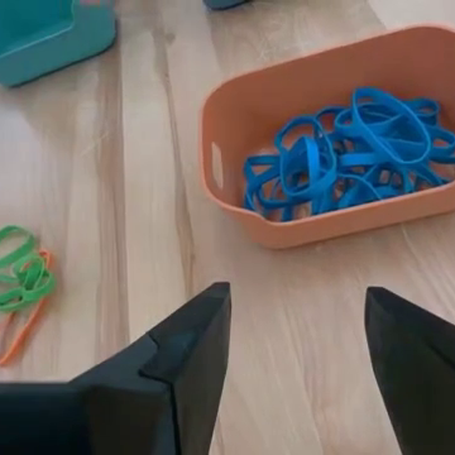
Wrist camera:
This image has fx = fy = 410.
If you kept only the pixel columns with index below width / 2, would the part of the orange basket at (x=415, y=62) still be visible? No.
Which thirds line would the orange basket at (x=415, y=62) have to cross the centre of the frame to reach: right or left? Left.
